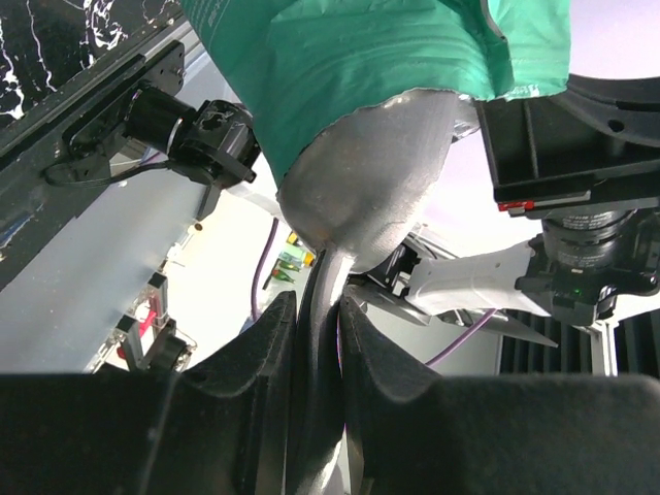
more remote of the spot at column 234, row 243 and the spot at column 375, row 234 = The spot at column 234, row 243.
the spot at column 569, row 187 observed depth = 9.0 in.
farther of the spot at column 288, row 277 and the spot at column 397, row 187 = The spot at column 288, row 277.
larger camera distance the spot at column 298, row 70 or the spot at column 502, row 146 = The spot at column 502, row 146.
